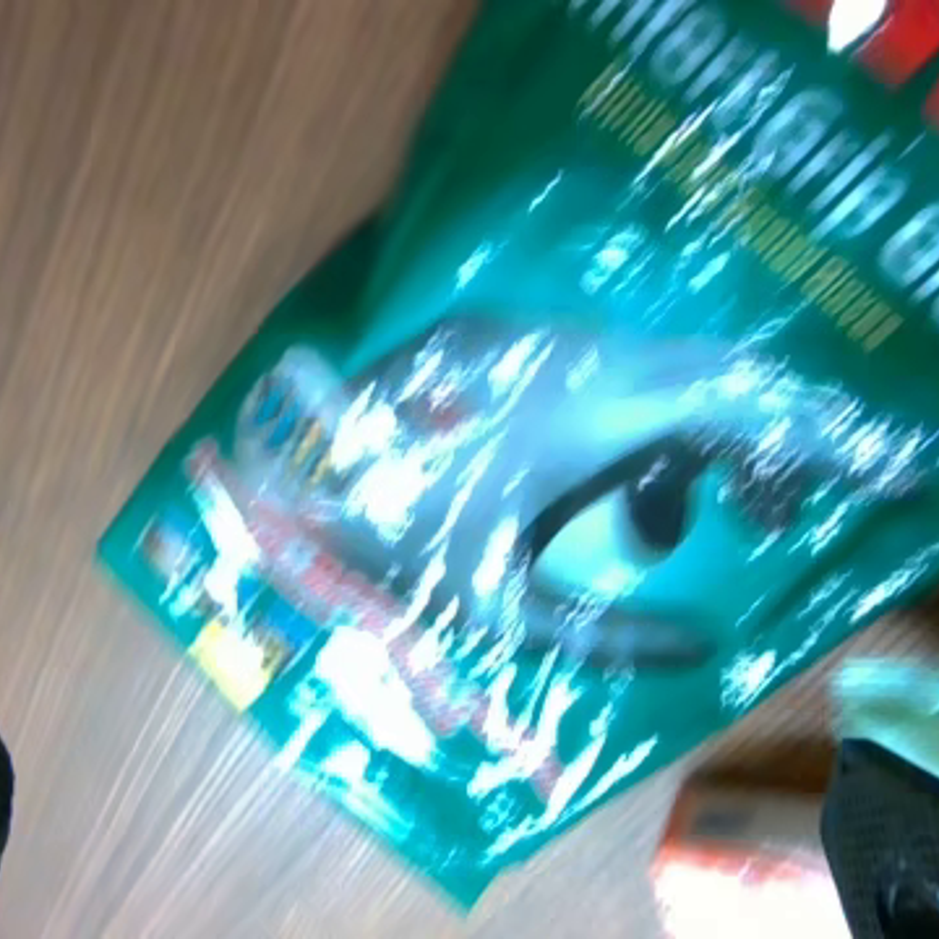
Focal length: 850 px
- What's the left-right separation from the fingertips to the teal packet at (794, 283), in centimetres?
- Close to 6.2 cm right.
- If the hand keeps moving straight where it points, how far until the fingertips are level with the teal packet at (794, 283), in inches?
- Still 2.7 in.
